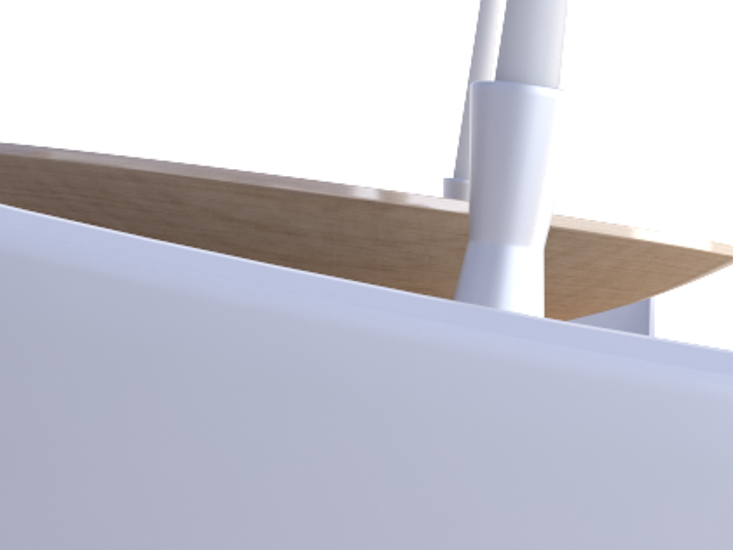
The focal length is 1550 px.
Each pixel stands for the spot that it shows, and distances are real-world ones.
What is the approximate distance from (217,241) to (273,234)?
3cm

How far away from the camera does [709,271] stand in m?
0.88

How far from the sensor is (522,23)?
1.87 ft

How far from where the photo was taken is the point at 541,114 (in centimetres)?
56

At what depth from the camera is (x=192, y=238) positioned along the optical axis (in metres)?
0.77

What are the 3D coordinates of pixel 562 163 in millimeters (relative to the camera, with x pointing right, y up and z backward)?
(72, 41, -573)

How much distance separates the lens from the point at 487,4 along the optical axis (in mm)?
1328

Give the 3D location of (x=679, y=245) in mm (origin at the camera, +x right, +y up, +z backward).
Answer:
(157, 16, -794)

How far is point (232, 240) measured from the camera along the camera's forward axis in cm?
76

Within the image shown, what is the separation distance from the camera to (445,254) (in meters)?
0.75

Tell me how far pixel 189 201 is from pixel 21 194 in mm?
123

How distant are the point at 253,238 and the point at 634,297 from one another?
0.24m

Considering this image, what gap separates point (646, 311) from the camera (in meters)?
1.66

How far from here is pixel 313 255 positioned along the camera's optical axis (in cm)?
76

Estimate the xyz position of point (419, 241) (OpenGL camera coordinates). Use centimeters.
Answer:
(3, 2, -74)
